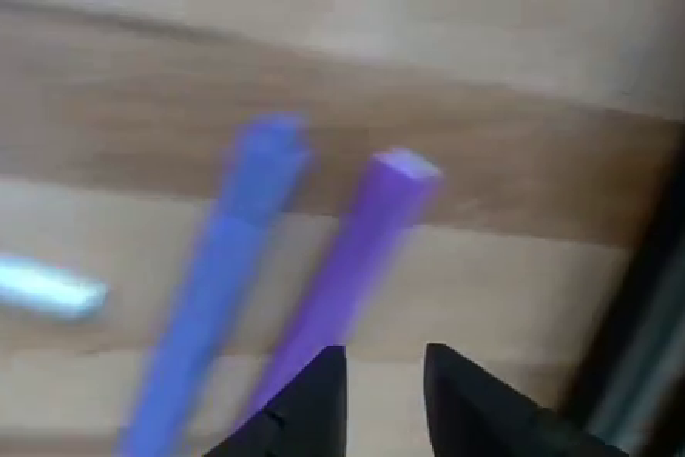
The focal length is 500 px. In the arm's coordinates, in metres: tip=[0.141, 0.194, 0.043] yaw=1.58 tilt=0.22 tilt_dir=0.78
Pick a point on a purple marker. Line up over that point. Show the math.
Purple marker: at (400, 184)
Spot straight below the gripper: (351, 253)
Error right in the image ~ 0.015 m
Error up in the image ~ 0.021 m
Image right, in the arm's axes = (cos(yaw), sin(yaw)) = (cos(1.58), sin(1.58)) = (-0.009, 1.000)
Image up, in the arm's axes = (-sin(yaw), cos(yaw)) = (-1.000, -0.009)
Move = error right * image right + error up * image up = 0.015 * (-0.009, 1.000) + 0.021 * (-1.000, -0.009) = (-0.021, 0.015) m
Goal = tip + move = (0.141, 0.194) + (-0.021, 0.015) = (0.120, 0.209) m
Distance to move = sqrt((-0.021)**2 + 0.015**2) = 0.026 m
Lined up before moving (within 0.02 m)? 0.026 >= 0.02, so no
